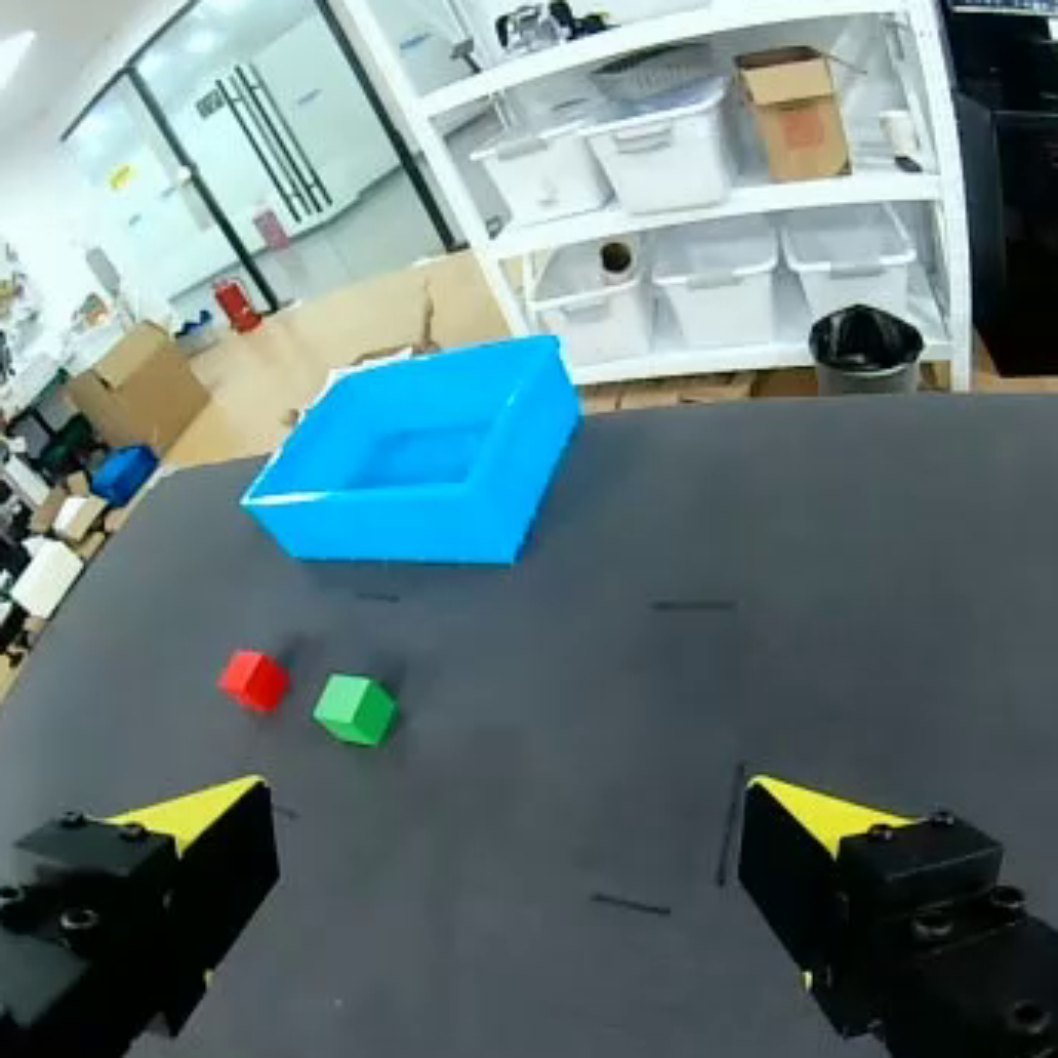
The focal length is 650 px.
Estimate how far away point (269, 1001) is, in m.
0.264
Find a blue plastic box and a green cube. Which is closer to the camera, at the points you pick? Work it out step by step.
Blue plastic box: pixel (425, 456), depth ≈ 54.4 cm
Green cube: pixel (358, 711), depth ≈ 34.6 cm
Depths: 34.6 < 54.4
Answer: green cube
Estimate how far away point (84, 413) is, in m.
2.975
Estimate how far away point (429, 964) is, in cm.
25.8
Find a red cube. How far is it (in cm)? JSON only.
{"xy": [253, 681], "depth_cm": 40.0}
